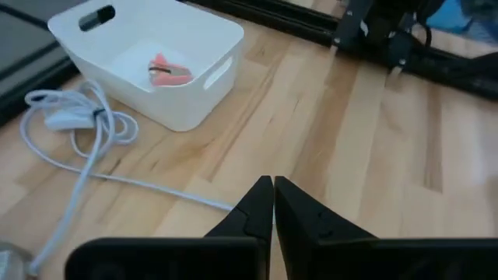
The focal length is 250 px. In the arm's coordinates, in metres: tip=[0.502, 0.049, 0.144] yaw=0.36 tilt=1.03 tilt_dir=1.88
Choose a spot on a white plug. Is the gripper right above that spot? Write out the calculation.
White plug: pixel (64, 120)
Spot straight below the gripper: (248, 268)
Gap right in the image: about -0.203 m
Gap up in the image: about 0.135 m
Image right, in the arm's axes = (cos(yaw), sin(yaw)) = (cos(0.36), sin(0.36)) = (0.936, 0.352)
Image up, in the arm's axes = (-sin(yaw), cos(yaw)) = (-0.352, 0.936)
Move = gap right * image right + gap up * image up = -0.203 * (0.936, 0.352) + 0.135 * (-0.352, 0.936) = (-0.238, 0.055) m
Goal = tip + move = (0.502, 0.049) + (-0.238, 0.055) = (0.264, 0.104) m
Distance to move = sqrt((-0.238)^2 + 0.055^2) = 0.244 m
Lined up (within 0.02 m)? 0.244 >= 0.02, so no
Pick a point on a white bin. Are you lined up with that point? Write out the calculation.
White bin: pixel (154, 26)
Spot straight below the gripper: (248, 268)
Gap right in the image: about -0.146 m
Gap up in the image: about 0.311 m
Image right, in the arm's axes = (cos(yaw), sin(yaw)) = (cos(0.36), sin(0.36)) = (0.936, 0.352)
Image up, in the arm's axes = (-sin(yaw), cos(yaw)) = (-0.352, 0.936)
Move = gap right * image right + gap up * image up = -0.146 * (0.936, 0.352) + 0.311 * (-0.352, 0.936) = (-0.246, 0.240) m
Goal = tip + move = (0.502, 0.049) + (-0.246, 0.240) = (0.256, 0.289) m
Distance to move = sqrt((-0.246)^2 + 0.240^2) = 0.344 m
Lined up (within 0.02 m)? 0.344 >= 0.02, so no
